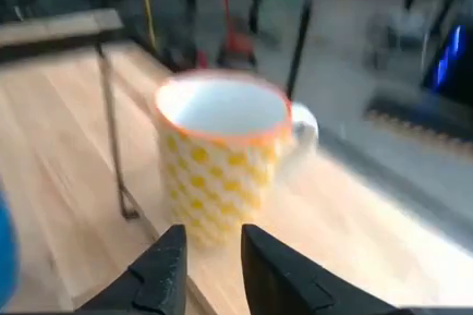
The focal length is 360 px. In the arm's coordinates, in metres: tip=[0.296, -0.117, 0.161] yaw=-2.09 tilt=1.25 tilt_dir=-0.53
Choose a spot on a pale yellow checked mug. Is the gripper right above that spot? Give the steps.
Pale yellow checked mug: pixel (223, 157)
Going straight down, the gripper lands: below the picture
Error right in the picture ~ 0.013 m
Error up in the picture ~ 0.093 m
Picture right, in the arm's axes = (cos(yaw), sin(yaw)) = (cos(-2.09), sin(-2.09)) = (-0.496, -0.868)
Picture up, in the arm's axes = (-sin(yaw), cos(yaw)) = (0.868, -0.496)
Move = error right * picture right + error up * picture up = 0.013 * (-0.496, -0.868) + 0.093 * (0.868, -0.496) = (0.074, -0.057) m
Target = tip + move = (0.296, -0.117) + (0.074, -0.057) = (0.370, -0.174) m
Distance to move = sqrt(0.074**2 + (-0.057)**2) = 0.093 m
Lined up (within 0.02 m)? 0.093 >= 0.02, so no
